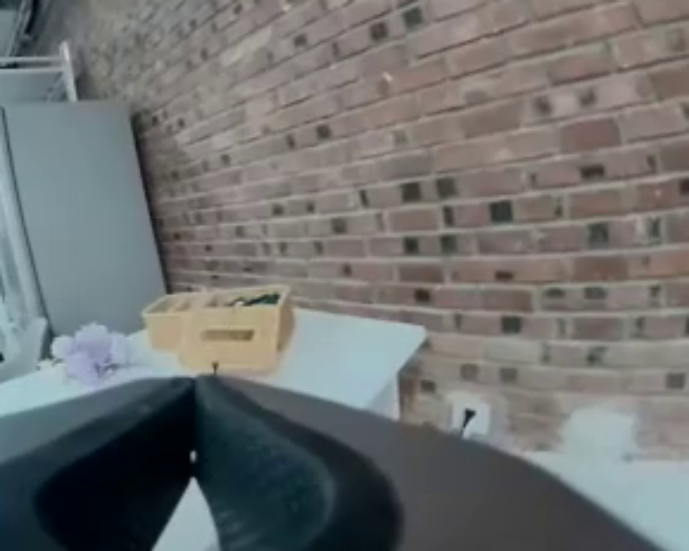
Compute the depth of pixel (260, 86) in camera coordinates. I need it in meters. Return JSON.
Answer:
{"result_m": 0.879}
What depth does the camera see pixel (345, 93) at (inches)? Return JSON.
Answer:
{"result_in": 31.0}
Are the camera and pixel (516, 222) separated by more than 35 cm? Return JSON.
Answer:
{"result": true}
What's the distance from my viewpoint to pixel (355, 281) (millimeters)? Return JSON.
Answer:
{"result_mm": 963}
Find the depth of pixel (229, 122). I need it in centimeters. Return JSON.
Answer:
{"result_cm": 97.7}
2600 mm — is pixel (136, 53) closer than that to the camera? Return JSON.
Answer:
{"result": true}
